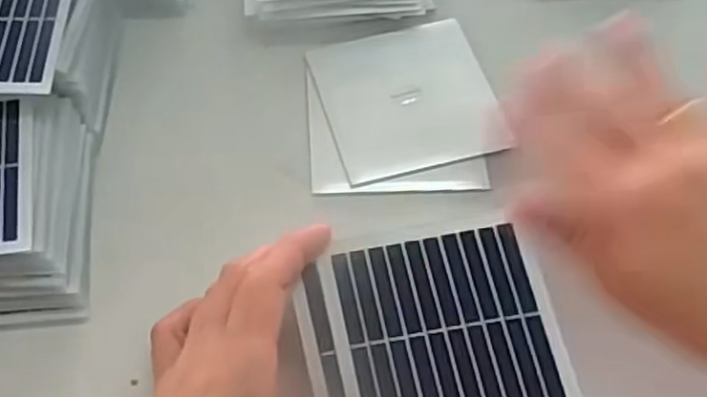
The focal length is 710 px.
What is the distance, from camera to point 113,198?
0.351 m

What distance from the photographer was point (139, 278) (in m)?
0.336

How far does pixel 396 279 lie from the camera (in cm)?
30.0

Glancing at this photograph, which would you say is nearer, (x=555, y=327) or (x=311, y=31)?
(x=555, y=327)

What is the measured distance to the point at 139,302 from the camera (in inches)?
12.98

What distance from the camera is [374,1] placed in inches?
15.76

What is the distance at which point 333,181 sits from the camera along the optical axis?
1.200 ft

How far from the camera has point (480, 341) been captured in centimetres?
29.3

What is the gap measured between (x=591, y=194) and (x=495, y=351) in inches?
2.87

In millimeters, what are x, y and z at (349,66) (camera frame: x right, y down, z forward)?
(-4, -74, 400)

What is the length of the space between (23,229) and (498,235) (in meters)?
0.207

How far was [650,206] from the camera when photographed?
286mm

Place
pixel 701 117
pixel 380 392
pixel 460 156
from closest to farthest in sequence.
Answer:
1. pixel 380 392
2. pixel 701 117
3. pixel 460 156

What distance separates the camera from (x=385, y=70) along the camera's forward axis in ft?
1.314

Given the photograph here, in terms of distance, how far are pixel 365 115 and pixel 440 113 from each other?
40 mm

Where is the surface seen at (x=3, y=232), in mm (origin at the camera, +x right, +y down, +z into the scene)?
(-156, 15, 293)

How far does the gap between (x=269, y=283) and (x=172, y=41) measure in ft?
0.626

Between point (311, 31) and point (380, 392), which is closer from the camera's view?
point (380, 392)

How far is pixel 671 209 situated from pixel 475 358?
0.091 meters

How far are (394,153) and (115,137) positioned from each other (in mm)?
149

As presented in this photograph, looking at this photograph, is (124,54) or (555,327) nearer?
(555,327)

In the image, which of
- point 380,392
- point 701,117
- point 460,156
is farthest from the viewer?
point 460,156

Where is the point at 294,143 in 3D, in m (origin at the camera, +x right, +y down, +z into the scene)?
(-0.033, -0.029, 0.376)
